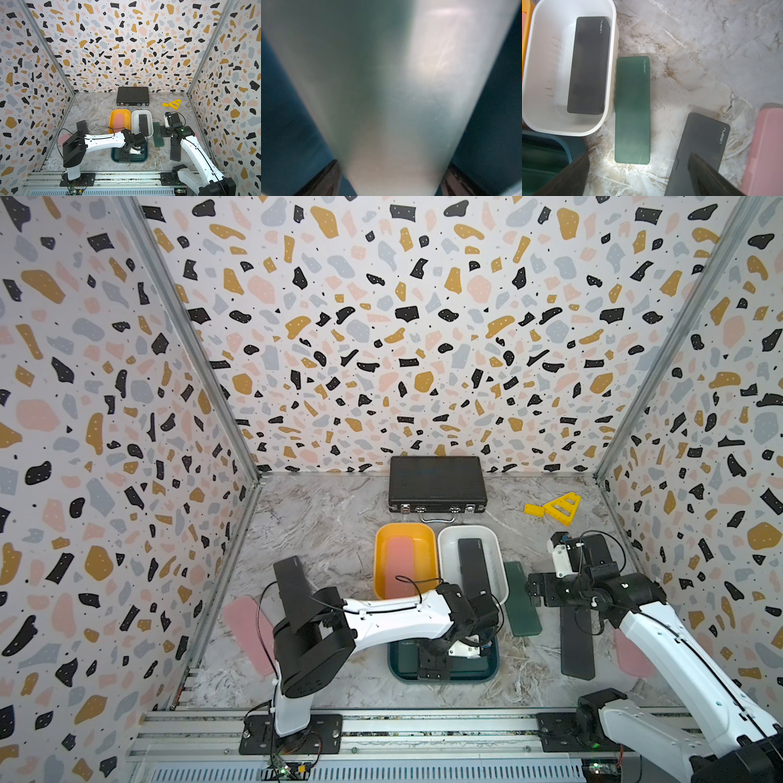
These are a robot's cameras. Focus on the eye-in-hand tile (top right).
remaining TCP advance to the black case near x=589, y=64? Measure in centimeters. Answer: 16.9 cm more.
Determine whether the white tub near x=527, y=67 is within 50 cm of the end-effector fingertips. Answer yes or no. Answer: Yes
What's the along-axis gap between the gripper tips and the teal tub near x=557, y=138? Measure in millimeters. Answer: About 70 mm.
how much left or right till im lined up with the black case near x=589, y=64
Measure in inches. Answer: Maybe 4.2 in left.
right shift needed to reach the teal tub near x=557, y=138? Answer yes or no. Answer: No
